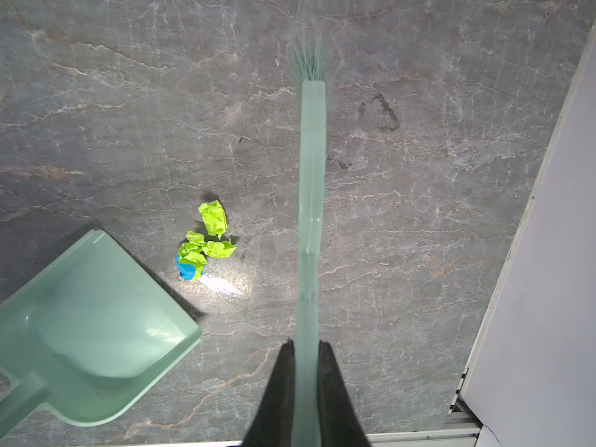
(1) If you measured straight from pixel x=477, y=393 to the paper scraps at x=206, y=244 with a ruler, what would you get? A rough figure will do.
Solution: 51 centimetres.
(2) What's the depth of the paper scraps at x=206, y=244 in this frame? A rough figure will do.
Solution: 26 centimetres.
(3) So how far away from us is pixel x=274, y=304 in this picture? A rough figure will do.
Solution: 30 centimetres.
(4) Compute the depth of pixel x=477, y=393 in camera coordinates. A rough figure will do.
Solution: 44 centimetres.
